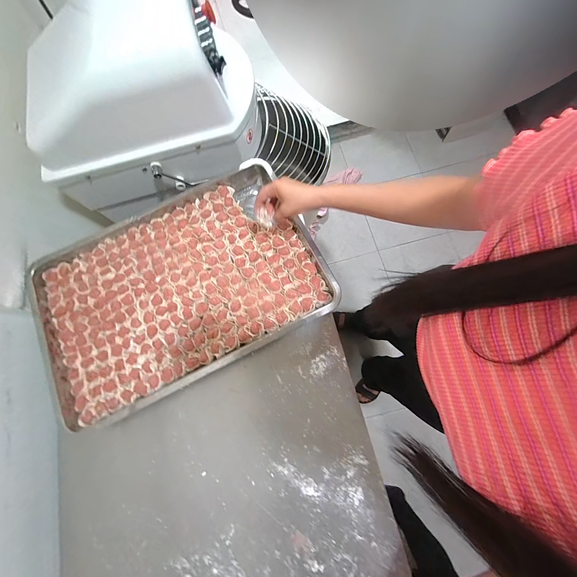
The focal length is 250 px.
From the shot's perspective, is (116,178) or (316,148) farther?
(316,148)

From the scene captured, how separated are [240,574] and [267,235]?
0.623 metres

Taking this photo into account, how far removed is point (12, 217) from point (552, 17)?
76.05 inches

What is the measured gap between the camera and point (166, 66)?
45.7cm

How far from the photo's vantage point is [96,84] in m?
0.477

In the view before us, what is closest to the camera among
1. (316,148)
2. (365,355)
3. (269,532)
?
(269,532)

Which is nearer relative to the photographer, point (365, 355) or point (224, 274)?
point (224, 274)

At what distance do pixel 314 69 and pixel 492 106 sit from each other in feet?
3.229

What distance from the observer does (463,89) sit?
1.234m

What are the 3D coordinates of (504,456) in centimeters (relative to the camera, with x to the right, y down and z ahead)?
(16.3, 12.6, 18.7)

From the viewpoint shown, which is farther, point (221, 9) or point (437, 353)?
point (221, 9)

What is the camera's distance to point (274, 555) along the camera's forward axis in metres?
0.434

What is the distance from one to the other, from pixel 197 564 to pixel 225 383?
0.990 feet

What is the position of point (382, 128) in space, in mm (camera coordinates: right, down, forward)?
(593, -1009, 1568)

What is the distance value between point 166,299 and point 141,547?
45.2 centimetres

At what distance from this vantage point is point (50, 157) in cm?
52.0

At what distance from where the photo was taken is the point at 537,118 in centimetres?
123.0

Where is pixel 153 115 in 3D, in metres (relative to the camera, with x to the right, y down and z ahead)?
(-0.282, -0.361, 0.519)

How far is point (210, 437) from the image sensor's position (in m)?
0.488

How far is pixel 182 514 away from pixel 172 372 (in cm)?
25.4

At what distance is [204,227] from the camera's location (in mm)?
560

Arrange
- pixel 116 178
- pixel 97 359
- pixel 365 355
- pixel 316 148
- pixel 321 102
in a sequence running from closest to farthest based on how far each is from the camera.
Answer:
1. pixel 97 359
2. pixel 116 178
3. pixel 316 148
4. pixel 365 355
5. pixel 321 102

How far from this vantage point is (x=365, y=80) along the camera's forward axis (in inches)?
51.21
